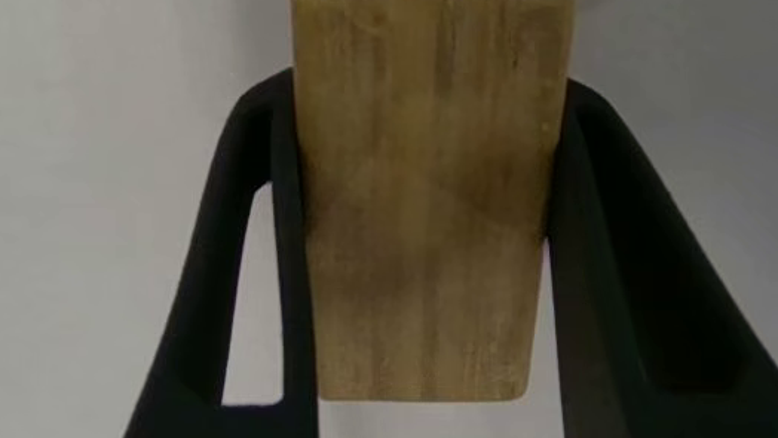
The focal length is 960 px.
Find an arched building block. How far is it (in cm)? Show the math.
Pixel: (429, 162)
Edges: (300, 149), (554, 149)
Size in pixels = 554 − 300 = 254 px
Real size ≈ 2.7 cm
Distance = focal length × real size / size in pixels = 960 × 2.7 / 254 = 10.2 cm
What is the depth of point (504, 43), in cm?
9.4
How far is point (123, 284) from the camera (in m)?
0.172
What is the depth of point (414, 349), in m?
0.116
